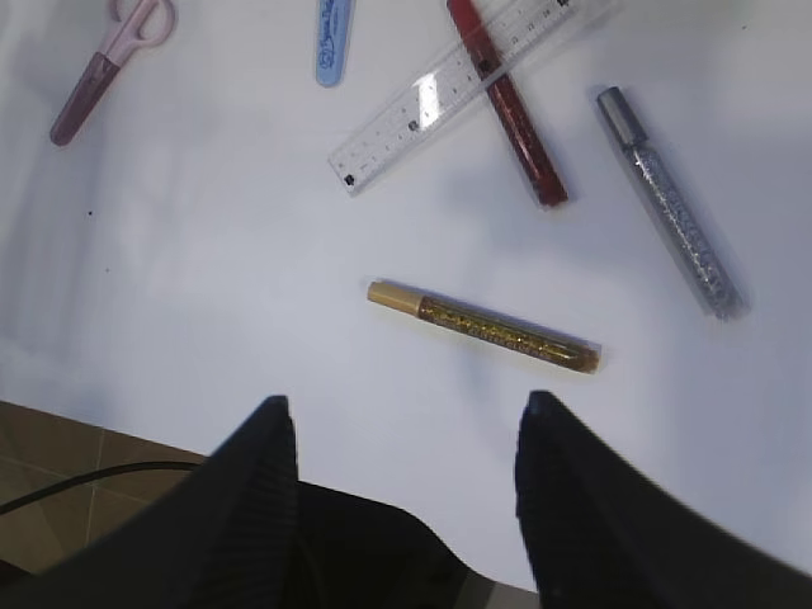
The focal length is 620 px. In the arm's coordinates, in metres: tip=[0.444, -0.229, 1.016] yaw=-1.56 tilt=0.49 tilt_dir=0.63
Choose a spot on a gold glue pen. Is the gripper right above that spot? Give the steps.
Gold glue pen: pixel (574, 354)
Spot straight below the gripper: (517, 313)
Error right in the image ≈ 0.030 m
Error up in the image ≈ -0.019 m
Image right, in the arm's axes = (cos(yaw), sin(yaw)) = (cos(-1.56), sin(-1.56)) = (0.011, -1.000)
Image up, in the arm's axes = (-sin(yaw), cos(yaw)) = (1.000, 0.011)
Move = error right · image right + error up · image up = 0.030 · (0.011, -1.000) + (-0.019) · (1.000, 0.011) = (-0.019, -0.030) m
New position = tip + move = (0.444, -0.229) + (-0.019, -0.030) = (0.425, -0.259) m
Distance to move = √((-0.019)² + (-0.030)²) = 0.036 m
Lined up (within 0.02 m)? 0.036 ≥ 0.02, so no
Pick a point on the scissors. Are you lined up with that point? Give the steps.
Scissors: pixel (124, 38)
Spot straight below the gripper: (517, 313)
Error right in the image ≈ -0.257 m
Error up in the image ≈ 0.175 m
Image right, in the arm's axes = (cos(yaw), sin(yaw)) = (cos(-1.56), sin(-1.56)) = (0.011, -1.000)
Image up, in the arm's axes = (-sin(yaw), cos(yaw)) = (1.000, 0.011)
Move = error right · image right + error up · image up = -0.257 · (0.011, -1.000) + 0.175 · (1.000, 0.011) = (0.172, 0.259) m
New position = tip + move = (0.444, -0.229) + (0.172, 0.259) = (0.616, 0.030) m
Distance to move = √(0.172² + 0.259²) = 0.311 m
Lined up (within 0.02 m)? 0.311 ≥ 0.02, so no
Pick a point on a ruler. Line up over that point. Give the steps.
Ruler: pixel (429, 102)
Spot straight below the gripper: (517, 313)
Error right in the image ≈ -0.050 m
Error up in the image ≈ 0.119 m
Image right, in the arm's axes = (cos(yaw), sin(yaw)) = (cos(-1.56), sin(-1.56)) = (0.011, -1.000)
Image up, in the arm's axes = (-sin(yaw), cos(yaw)) = (1.000, 0.011)
Move = error right · image right + error up · image up = -0.050 · (0.011, -1.000) + 0.119 · (1.000, 0.011) = (0.118, 0.051) m
New position = tip + move = (0.444, -0.229) + (0.118, 0.051) = (0.562, -0.178) m
Distance to move = √(0.118² + 0.051²) = 0.129 m
Lined up already (within 0.02 m)? 0.129 ≥ 0.02, so no
